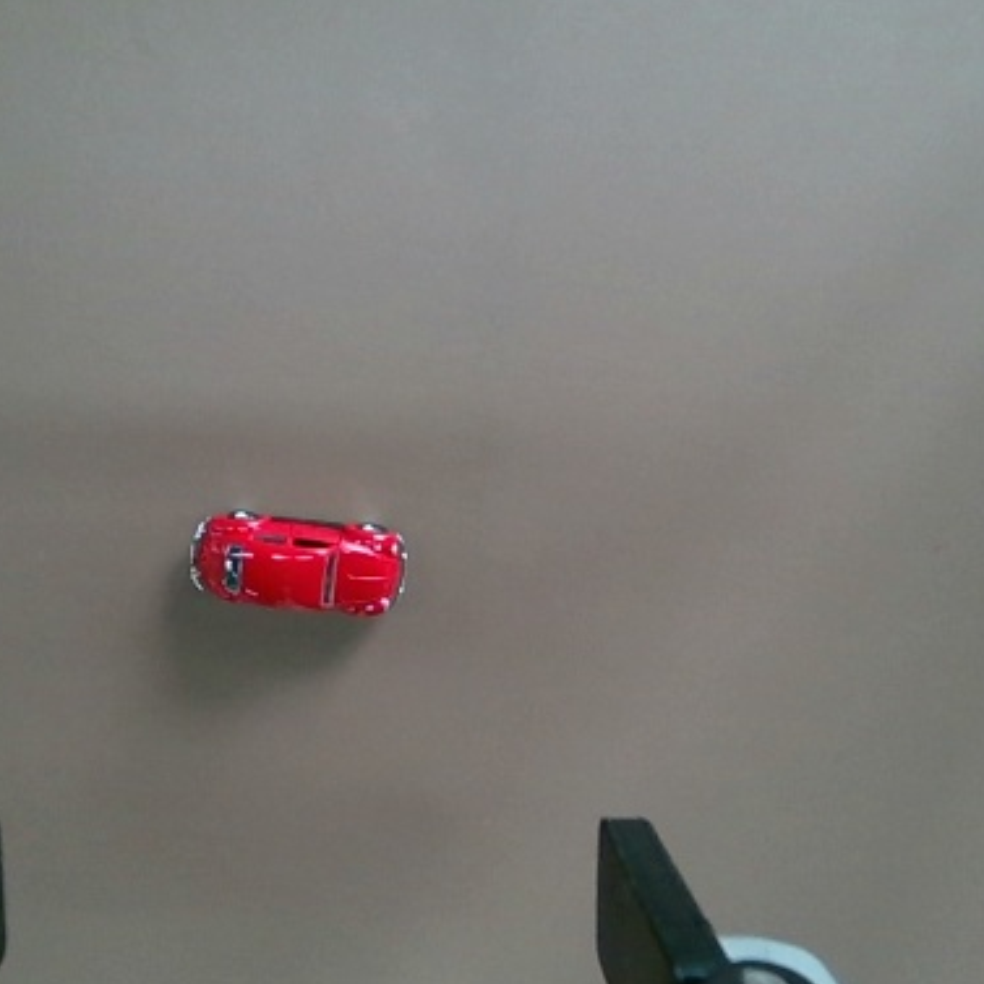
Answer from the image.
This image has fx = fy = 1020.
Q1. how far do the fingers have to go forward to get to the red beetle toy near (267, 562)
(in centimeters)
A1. 34.9 centimeters

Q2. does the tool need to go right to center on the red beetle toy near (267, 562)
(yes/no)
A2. No

